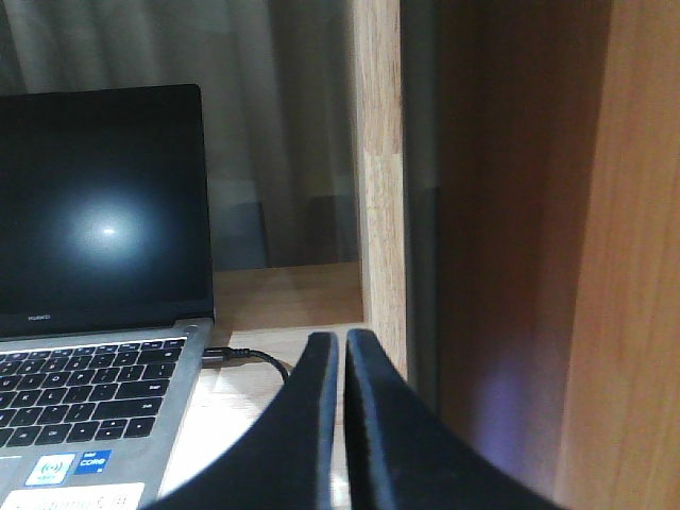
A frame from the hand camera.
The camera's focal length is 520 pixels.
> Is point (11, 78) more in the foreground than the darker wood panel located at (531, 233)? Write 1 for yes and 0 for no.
0
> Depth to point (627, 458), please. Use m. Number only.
0.295
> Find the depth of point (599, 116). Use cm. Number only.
34.4
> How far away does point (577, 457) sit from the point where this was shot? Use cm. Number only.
35.9
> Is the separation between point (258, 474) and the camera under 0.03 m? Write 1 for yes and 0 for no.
0
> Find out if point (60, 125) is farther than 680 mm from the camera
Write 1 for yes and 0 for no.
0
